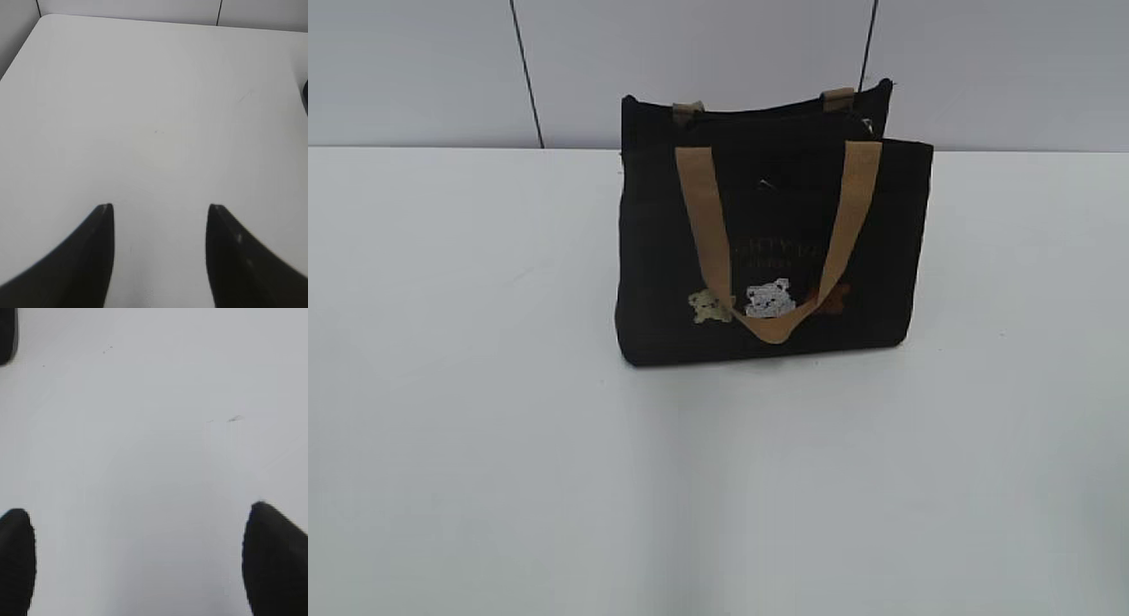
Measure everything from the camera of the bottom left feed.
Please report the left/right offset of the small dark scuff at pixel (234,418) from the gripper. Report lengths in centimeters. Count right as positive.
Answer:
9
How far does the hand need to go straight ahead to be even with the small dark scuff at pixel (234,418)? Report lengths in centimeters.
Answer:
27
